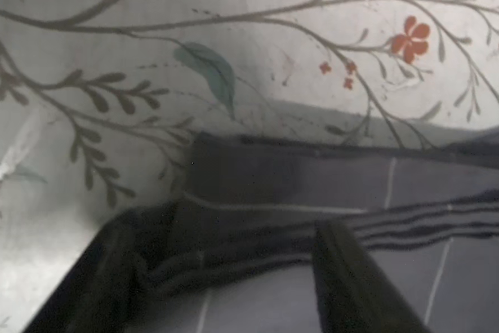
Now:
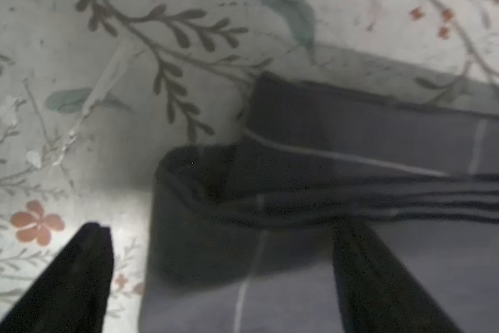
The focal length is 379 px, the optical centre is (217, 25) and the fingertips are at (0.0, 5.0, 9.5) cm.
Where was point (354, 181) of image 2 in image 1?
[286, 227]
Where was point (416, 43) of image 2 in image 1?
[325, 94]
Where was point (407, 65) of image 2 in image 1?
[318, 114]
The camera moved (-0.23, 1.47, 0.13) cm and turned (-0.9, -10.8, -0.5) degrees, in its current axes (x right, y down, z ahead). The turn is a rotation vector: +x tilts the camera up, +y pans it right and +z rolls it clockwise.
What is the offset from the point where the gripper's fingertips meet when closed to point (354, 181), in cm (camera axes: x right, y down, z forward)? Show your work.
In image 1: (286, 227)
Lens distortion: small
Without the rotation = (286, 227) rotated by (0.9, 10.8, 0.5) degrees = (361, 231)
Shift in y = 231 - 181 = 50 px
Pixels from centre = 231 - 25 = 206 px
Depth = (focal length × move down - pixels from centre × move ahead) / shift = (379 × 1.47 - 206 × 0.13) / 50 = (557.13 - 26.78) / 50 = 530.35 / 50 = 10.6 cm
Right of the camera ≈ 3.8 cm
Down from the camera ≈ 4.1 cm
From the fingertips = (right, down, depth) - fingertips = (3.8, 4.1, 10.6) - (0.0, 5.0, 9.5) = (3.8, -0.9, 1.1) cm
Is that point where the fingertips would close? maybe
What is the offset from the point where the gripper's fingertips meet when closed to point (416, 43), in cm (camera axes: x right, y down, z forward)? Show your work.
In image 1: (325, 94)
Lens distortion: small
Without the rotation = (325, 94) rotated by (0.9, 10.8, 0.5) degrees = (407, 94)
Shift in y = 94 - 43 = 51 px
Pixels from centre = 94 - 25 = 69 px
Depth = (focal length × move down - pixels from centre × move ahead) / shift = (379 × 1.47 - 69 × 0.13) / 51 = (557.13 - 8.97) / 51 = 548.16 / 51 = 10.7 cm
Right of the camera = (x - centre x) × depth / focal length = (416 - 217) × 10.7 / 379 = 5.6 cm
Down from the camera = (y - centre y) × depth / focal length = (43 - 25) × 10.7 / 379 = 0.5 cm
From the fingertips = (right, down, depth) - fingertips = (5.6, 0.5, 10.7) - (0.0, 5.0, 9.5) = (5.6, -4.5, 1.2) cm
Is that point where the fingertips would close? no
